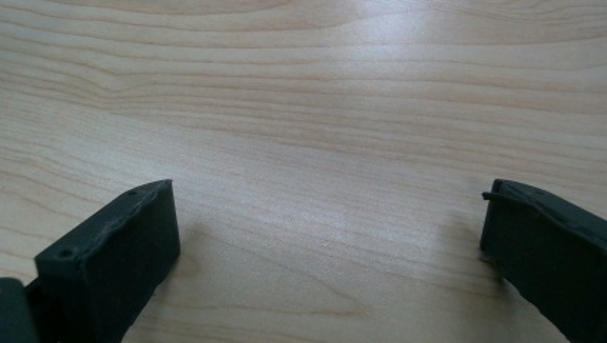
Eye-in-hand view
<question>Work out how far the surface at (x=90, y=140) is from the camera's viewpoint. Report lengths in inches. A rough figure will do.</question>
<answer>4 inches.</answer>
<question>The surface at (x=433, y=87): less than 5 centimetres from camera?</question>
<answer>no</answer>
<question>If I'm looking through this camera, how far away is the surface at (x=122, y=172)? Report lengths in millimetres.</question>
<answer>Somewhere near 108 millimetres.</answer>
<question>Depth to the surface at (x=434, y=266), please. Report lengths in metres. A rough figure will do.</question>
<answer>Its depth is about 0.09 metres.</answer>
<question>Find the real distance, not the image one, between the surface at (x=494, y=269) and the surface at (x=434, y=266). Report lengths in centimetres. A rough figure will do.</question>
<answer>Somewhere around 2 centimetres.</answer>
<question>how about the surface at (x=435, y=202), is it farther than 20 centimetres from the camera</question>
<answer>no</answer>
